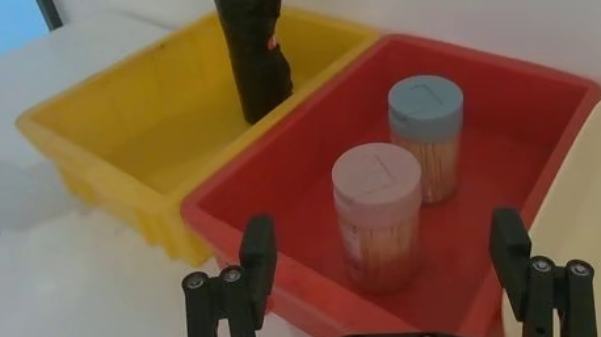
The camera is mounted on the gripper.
In the real world, how wide is the pink-lidded jar near (374, 214)? Answer in a sentence. -> A gripper closing on the pink-lidded jar near (374, 214) needs an opening of about 4.7 centimeters.
How big is the pink-lidded jar near (374, 214) along its longest side? Answer in a sentence. -> In real life, the pink-lidded jar near (374, 214) is about 9.2 centimeters long.
ok so the blue-lidded jar near (427, 134) and the pink-lidded jar near (374, 214), which one is further away from the camera in this shot
Answer in a sentence. -> Of the blue-lidded jar near (427, 134) and the pink-lidded jar near (374, 214), the one with the larger depth is the blue-lidded jar.
